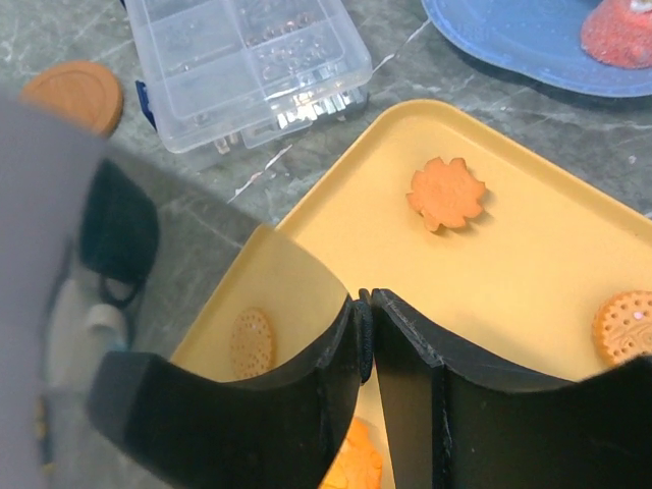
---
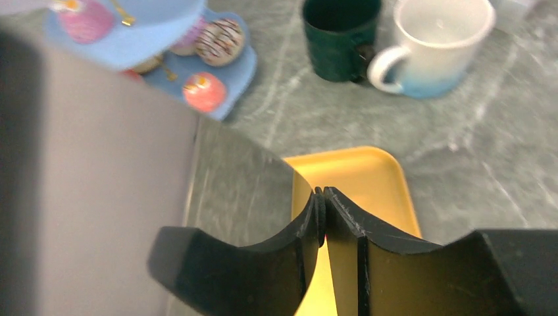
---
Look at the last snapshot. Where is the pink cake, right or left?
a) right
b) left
b
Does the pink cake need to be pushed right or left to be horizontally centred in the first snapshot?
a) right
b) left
b
